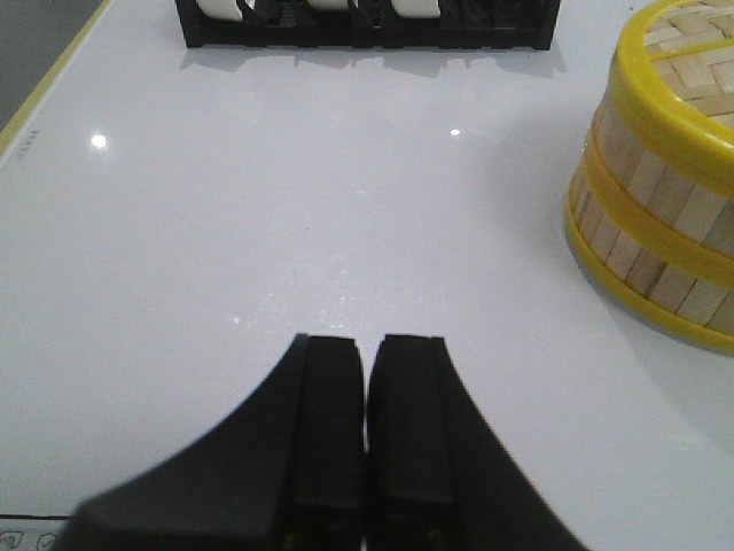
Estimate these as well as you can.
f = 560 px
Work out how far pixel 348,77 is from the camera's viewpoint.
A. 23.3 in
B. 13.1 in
A.
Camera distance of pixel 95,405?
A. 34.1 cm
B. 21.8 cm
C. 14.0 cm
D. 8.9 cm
A.
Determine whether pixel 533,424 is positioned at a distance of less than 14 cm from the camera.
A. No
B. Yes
A.
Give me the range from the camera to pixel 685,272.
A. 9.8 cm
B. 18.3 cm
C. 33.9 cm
C.
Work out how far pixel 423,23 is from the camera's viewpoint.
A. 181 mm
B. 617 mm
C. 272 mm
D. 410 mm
B.
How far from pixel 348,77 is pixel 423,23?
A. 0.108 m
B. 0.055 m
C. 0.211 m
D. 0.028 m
A.
